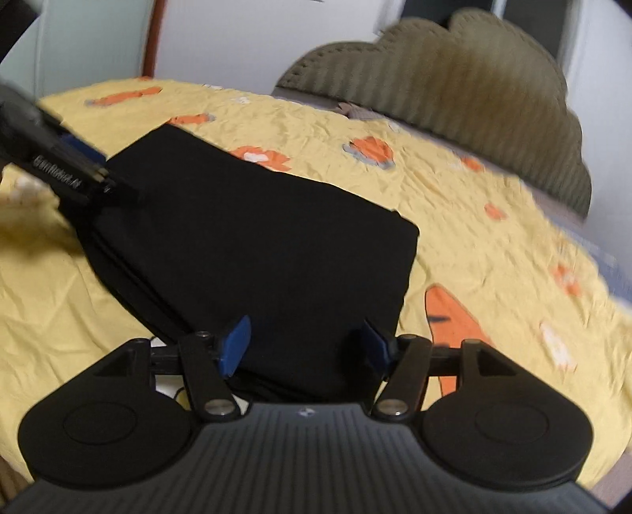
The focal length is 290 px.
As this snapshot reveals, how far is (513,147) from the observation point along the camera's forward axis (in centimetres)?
124.9

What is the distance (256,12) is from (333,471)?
1646 millimetres

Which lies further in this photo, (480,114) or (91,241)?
(480,114)

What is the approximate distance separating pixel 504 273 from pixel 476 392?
1.080 ft

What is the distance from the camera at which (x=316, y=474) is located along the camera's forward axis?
3.9 cm

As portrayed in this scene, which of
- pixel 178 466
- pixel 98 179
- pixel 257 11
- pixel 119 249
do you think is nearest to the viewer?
pixel 178 466

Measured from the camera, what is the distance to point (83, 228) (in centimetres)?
17.5

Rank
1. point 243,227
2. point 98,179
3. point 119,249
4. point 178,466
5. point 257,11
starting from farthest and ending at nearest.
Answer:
point 257,11 → point 243,227 → point 119,249 → point 98,179 → point 178,466

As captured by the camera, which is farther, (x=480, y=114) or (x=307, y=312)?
(x=480, y=114)

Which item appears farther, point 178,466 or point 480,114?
point 480,114

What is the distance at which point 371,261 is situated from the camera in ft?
0.763

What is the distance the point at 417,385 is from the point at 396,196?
363 mm

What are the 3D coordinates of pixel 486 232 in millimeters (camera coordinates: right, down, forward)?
(270, -34, 389)

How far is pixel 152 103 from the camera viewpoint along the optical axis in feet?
1.700

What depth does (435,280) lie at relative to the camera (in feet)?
0.867

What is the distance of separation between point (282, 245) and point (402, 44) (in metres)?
1.369

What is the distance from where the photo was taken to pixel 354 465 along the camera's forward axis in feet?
0.134

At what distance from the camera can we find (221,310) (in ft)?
0.537

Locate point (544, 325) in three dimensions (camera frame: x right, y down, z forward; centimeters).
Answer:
(27.0, 8.1, 25.1)

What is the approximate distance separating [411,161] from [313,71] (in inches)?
37.37

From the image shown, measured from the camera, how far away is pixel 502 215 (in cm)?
47.9

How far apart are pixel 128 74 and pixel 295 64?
0.916m

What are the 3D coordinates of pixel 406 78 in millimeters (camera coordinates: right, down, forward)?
(465, -840, 1162)
